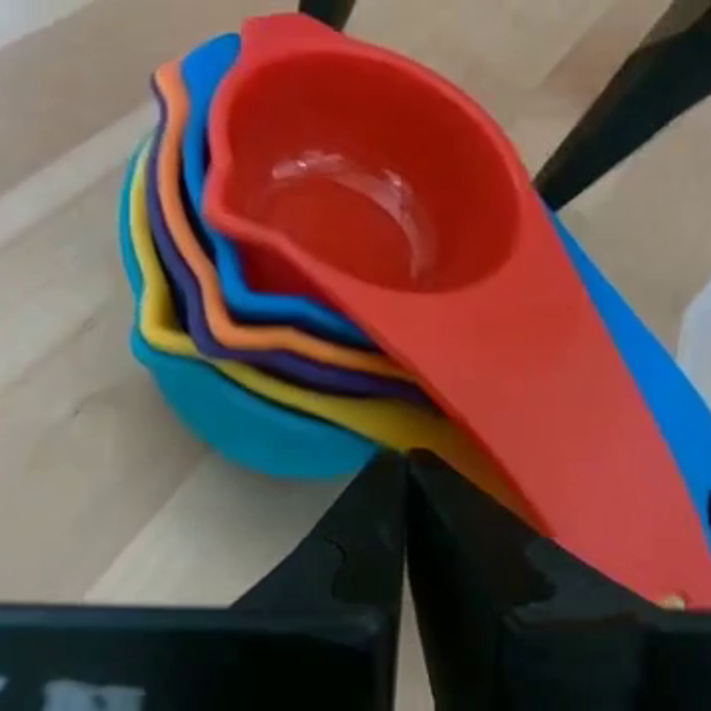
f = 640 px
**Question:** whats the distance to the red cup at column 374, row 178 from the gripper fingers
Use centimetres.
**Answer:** 7.1 cm

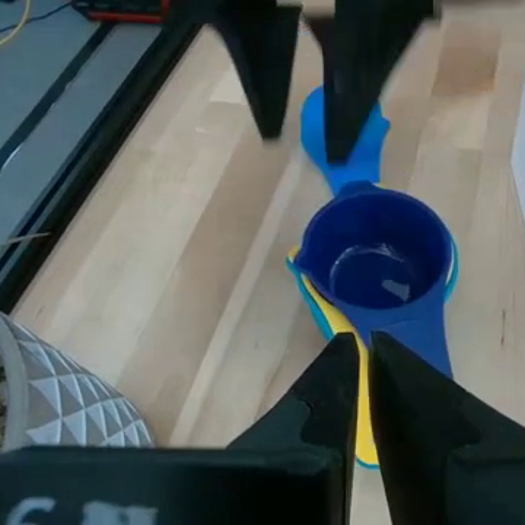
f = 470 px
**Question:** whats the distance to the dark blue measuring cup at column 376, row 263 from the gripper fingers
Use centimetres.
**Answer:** 17.5 cm

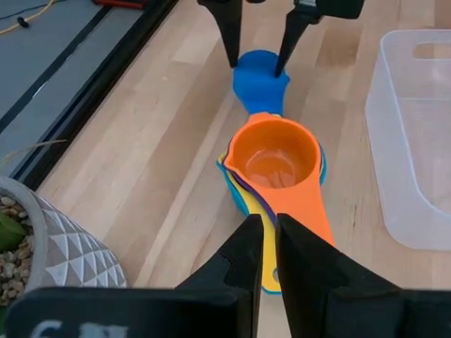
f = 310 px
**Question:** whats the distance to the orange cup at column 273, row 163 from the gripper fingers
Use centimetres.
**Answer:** 16.6 cm

